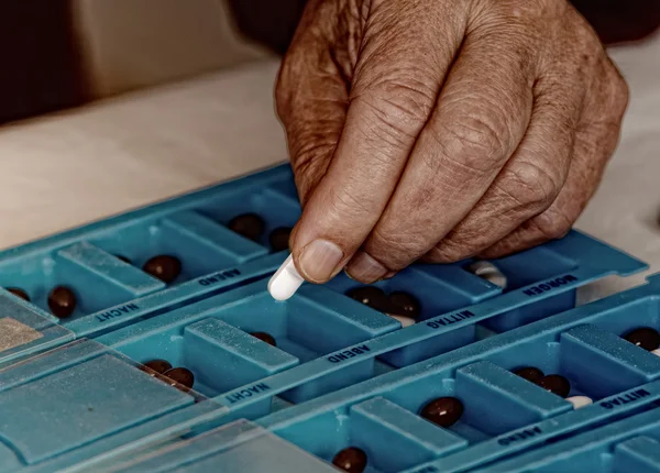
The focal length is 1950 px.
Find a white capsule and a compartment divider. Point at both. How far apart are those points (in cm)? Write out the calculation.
White capsule: pixel (285, 281), depth ≈ 46.1 cm
Compartment divider: pixel (110, 270), depth ≈ 48.4 cm
Difference in the image plane ≈ 4.4 cm
Depth difference = 48.4 - 46.1 = 2.3 cm
Straight-line distance = sqrt(difference in the image plane^2 + depth difference^2) = sqrt(4.4^2 + 2.3^2) = 5.0 cm
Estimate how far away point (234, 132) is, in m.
0.611
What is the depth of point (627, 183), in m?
0.578
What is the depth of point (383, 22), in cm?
48.4
